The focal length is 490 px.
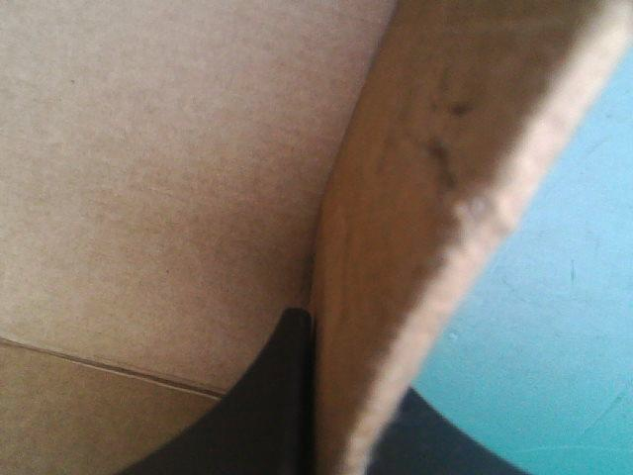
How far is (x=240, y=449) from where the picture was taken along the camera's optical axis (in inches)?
2.51

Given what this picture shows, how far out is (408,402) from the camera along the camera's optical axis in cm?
7.9

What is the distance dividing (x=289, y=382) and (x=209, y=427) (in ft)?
0.06

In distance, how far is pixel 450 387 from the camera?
16.8cm

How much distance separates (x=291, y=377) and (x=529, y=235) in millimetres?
99

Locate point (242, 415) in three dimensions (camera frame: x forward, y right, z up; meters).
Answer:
(0.074, -0.011, -0.030)

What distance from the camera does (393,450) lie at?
0.07 metres

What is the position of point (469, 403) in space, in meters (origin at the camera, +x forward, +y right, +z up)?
(0.170, 0.053, -0.065)

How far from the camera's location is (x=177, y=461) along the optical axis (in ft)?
0.20

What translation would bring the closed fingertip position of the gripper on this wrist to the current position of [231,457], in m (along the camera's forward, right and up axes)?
(-0.061, -0.012, 0.002)

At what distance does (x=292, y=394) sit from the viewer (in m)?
0.08

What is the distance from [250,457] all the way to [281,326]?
0.147ft

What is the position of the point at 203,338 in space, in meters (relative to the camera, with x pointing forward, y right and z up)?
(0.153, -0.035, -0.039)

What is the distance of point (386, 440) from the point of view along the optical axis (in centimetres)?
6.7

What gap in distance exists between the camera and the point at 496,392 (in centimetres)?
16.8

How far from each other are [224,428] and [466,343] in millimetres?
114

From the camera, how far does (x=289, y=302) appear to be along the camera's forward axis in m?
0.15
